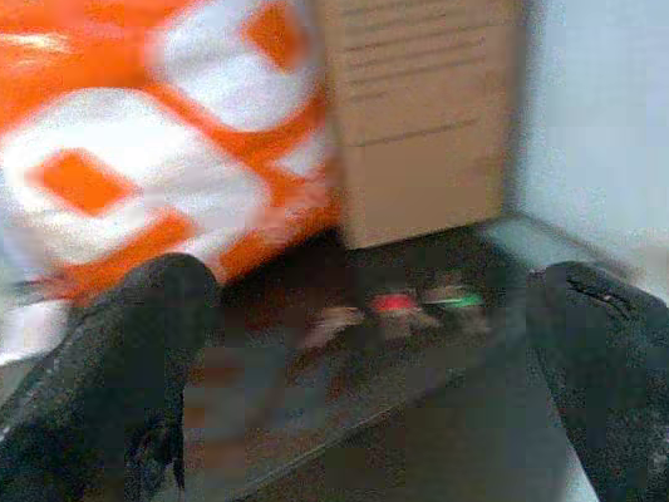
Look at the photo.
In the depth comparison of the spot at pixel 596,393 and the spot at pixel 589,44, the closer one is the spot at pixel 596,393.
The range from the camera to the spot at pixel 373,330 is 47.1 cm.
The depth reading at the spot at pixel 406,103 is 48.1 cm.
